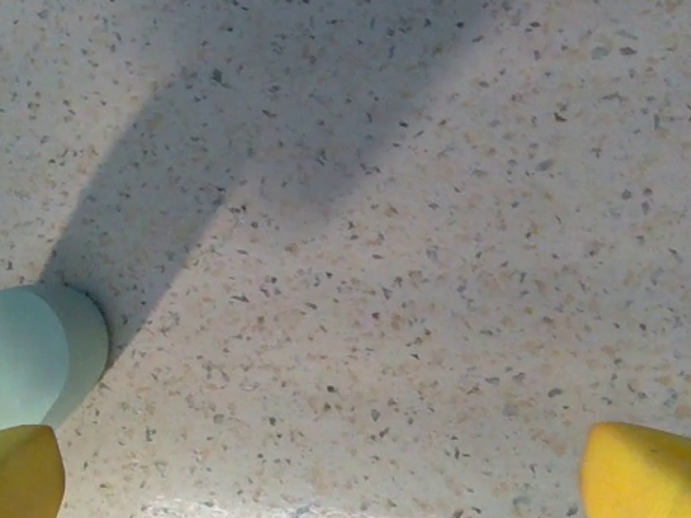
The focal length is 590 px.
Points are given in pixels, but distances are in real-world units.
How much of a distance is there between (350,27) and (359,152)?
0.118 feet

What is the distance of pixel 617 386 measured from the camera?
15.3 centimetres

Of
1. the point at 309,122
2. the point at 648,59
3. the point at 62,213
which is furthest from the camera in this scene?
the point at 62,213

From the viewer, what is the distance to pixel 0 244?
0.656ft

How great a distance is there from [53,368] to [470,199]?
12.8 cm

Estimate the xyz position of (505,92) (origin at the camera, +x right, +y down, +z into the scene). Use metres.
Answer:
(0.042, -0.044, 0.157)

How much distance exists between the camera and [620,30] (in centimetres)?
14.9

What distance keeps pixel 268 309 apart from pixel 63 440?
0.291 ft

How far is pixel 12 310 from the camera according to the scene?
0.17 metres

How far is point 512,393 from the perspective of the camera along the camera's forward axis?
0.16 metres

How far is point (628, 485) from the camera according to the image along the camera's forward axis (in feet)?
0.28

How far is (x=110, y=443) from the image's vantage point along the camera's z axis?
19.1 cm

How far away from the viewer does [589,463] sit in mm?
95

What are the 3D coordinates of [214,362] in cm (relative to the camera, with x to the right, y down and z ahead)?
(-4.0, 3.2, 18.1)

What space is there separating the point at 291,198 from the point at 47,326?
8.1cm

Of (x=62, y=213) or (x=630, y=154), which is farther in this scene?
(x=62, y=213)

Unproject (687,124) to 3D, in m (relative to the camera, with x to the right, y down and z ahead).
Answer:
(0.083, -0.033, 0.147)

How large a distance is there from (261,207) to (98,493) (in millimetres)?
111

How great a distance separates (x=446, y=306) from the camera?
0.16 m

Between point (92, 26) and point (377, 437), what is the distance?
0.16 m

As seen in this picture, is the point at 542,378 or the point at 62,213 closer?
the point at 542,378

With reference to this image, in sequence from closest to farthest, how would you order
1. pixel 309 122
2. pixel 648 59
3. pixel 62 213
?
pixel 648 59, pixel 309 122, pixel 62 213

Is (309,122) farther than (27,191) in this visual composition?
No
